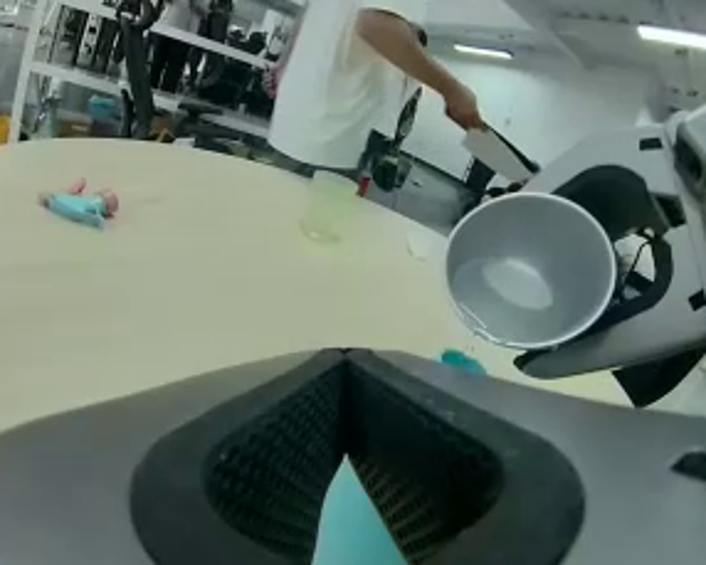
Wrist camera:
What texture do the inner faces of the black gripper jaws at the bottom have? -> A grid of small raised bumps
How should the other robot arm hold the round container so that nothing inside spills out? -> Keep its opening facing up
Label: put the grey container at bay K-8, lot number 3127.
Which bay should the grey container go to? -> Bay K-8
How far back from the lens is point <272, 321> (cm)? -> Depth: 38.1 centimeters.
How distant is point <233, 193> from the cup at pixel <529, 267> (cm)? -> ~56.0 centimeters
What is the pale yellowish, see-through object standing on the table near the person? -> It looks like a clear plastic cup.
